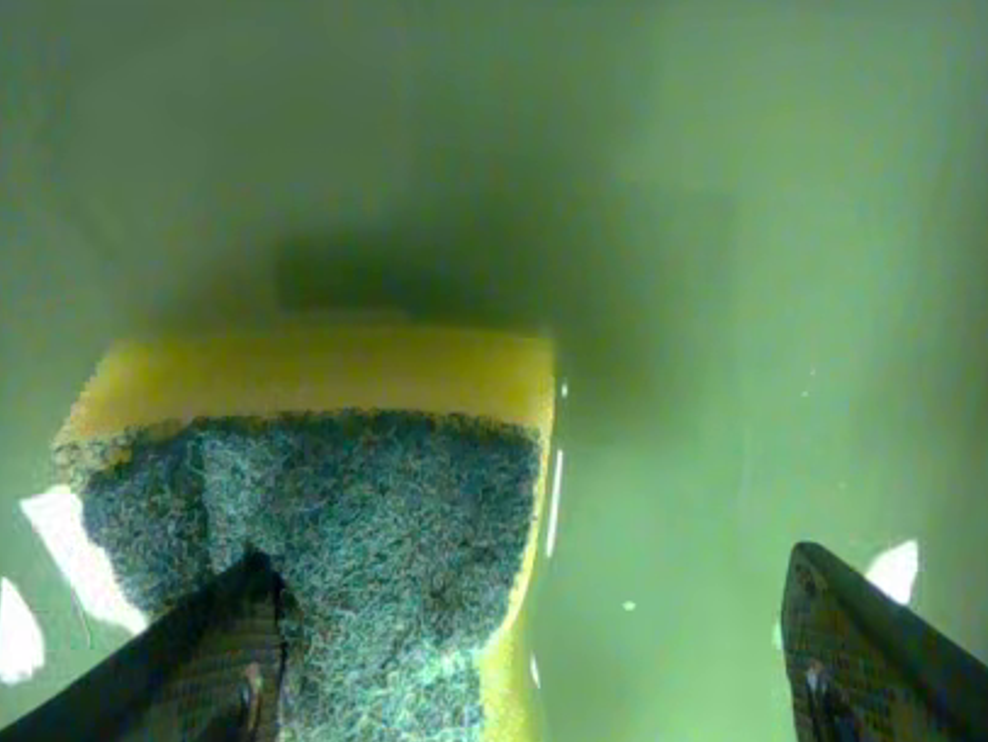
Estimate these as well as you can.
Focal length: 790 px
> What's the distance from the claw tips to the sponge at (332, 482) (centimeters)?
That's about 2.8 cm.
